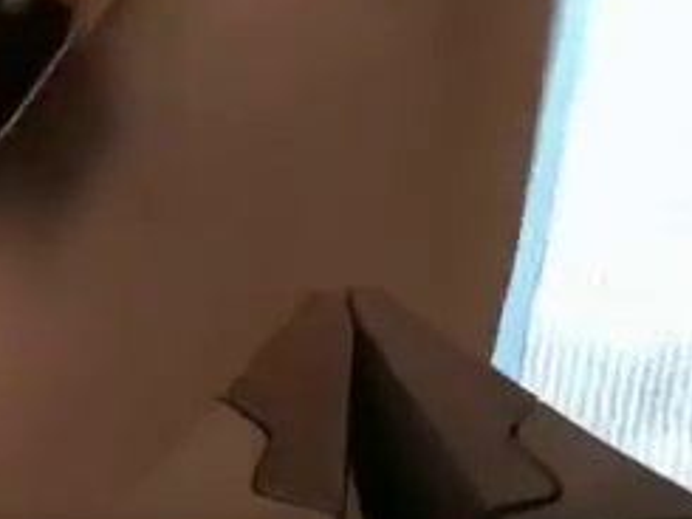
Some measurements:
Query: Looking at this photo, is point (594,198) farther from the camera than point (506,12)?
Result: no
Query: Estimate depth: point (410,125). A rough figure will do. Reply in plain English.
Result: The camera is 188 millimetres from point (410,125).
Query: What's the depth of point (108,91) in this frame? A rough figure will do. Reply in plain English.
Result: The depth is 204 millimetres.
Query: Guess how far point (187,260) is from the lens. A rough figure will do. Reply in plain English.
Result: Close to 177 millimetres.
